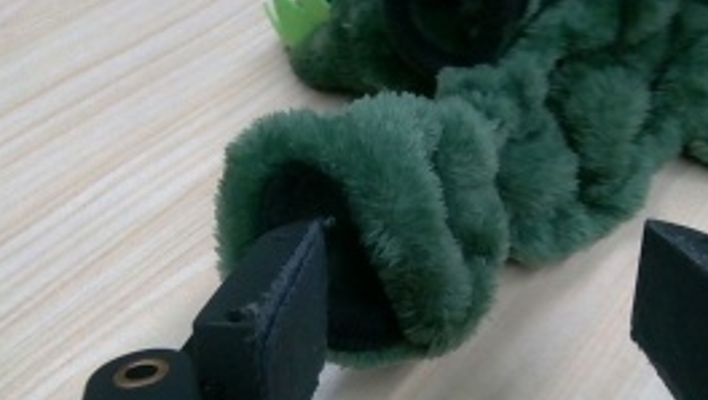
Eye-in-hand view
Would you say the point at [151, 385] or the point at [658, 87] is farther from the camera? Answer: the point at [658, 87]
Q: distance between the point at [658, 87] and the pale green spike @ [296, 9]? I need it in centimetres. A rough figure will do. Answer: 13 centimetres
I need to know if the point at [103, 296] is closer than 34 centimetres to the camera. Yes or no? Answer: yes
Measure the straight-line distance from the point at [172, 259] to the point at [449, 175]. I need it in centimetres. A rough figure will do. Answer: 10 centimetres
Which is farther from the spot the photo was taken from, the pale green spike @ [296, 9] or the point at [449, 175]? Answer: the pale green spike @ [296, 9]
Q: distance between the point at [103, 296] and the point at [518, 119]? I need it in centimetres. A rough figure will do. Answer: 13 centimetres
